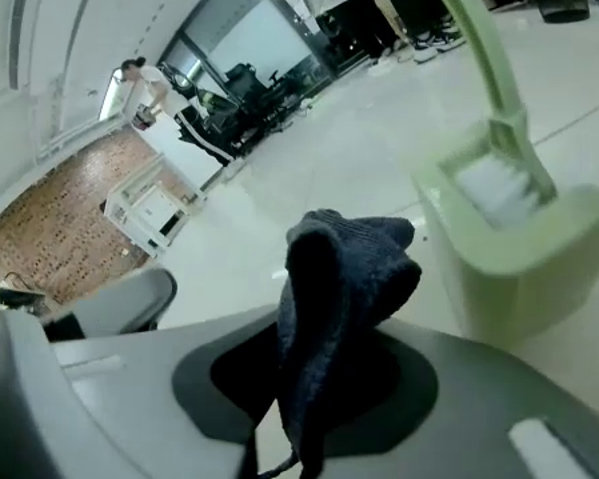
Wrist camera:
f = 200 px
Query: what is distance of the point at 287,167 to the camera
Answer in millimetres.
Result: around 732 mm
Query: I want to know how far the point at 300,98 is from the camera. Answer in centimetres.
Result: around 286.1 cm
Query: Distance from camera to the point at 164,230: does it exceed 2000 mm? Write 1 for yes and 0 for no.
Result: 1
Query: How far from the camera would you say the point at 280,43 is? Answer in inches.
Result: around 89.1 in
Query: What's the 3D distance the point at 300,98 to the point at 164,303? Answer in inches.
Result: around 143.2 in
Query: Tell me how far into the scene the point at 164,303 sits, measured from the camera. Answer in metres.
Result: around 0.113 m
